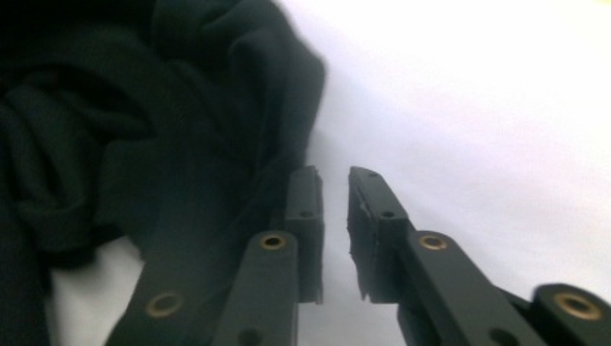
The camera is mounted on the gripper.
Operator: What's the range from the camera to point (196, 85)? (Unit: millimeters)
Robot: About 149 mm.
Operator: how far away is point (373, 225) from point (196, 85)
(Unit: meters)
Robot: About 0.114 m.
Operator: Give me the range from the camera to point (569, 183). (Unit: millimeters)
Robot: About 158 mm.
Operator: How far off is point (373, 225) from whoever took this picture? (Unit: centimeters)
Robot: About 7.7 cm.
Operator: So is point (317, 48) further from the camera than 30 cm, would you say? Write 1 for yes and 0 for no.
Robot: 0
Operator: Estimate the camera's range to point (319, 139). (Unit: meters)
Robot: About 0.177 m.
